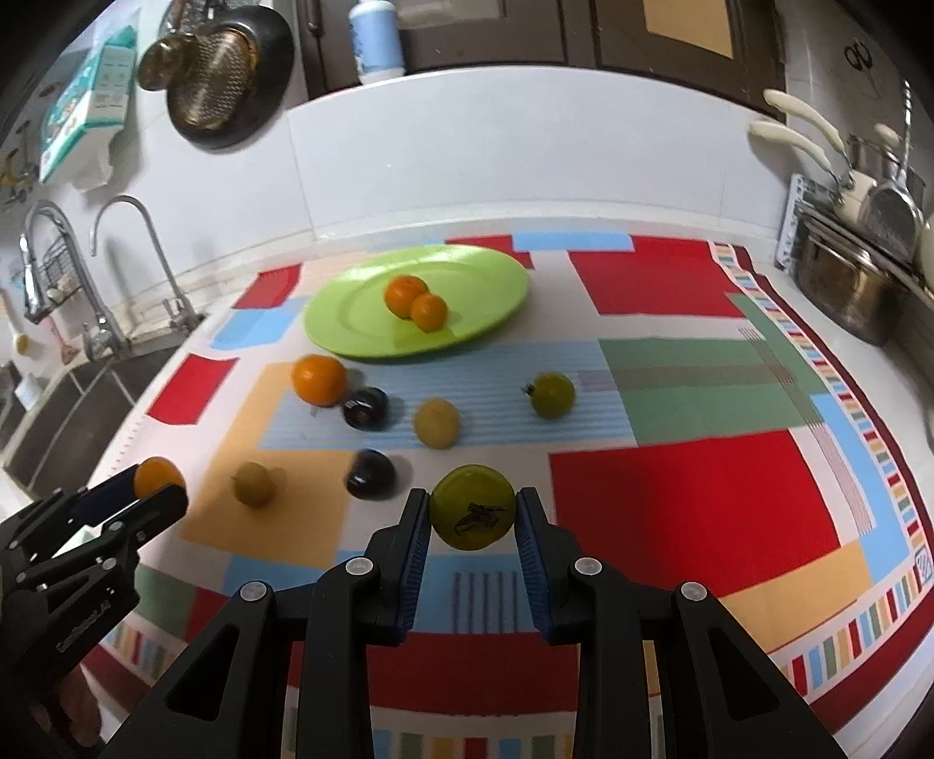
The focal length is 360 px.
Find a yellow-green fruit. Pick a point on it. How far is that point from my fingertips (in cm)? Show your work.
Where the fingertips would meet: at (475, 500), depth ≈ 12.9 cm
Yellow-green fruit: at (471, 507), depth ≈ 10.7 cm
Forward = object depth − fingertip depth = 10.7 − 12.9 = -2.2 cm
Right of the fingertips ≈ -0.1 cm
Down from the fingertips ≈ -0.4 cm
Distance = √(forward² + right² + down²) = √((-2.2)² + (-0.1)² + (-0.4)²) = 2.2 cm
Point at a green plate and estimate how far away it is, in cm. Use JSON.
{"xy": [484, 285], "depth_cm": 33.6}
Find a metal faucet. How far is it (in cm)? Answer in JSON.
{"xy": [183, 317], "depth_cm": 39.9}
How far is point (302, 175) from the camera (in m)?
0.371
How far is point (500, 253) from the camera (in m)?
0.365
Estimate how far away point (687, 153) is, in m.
0.326
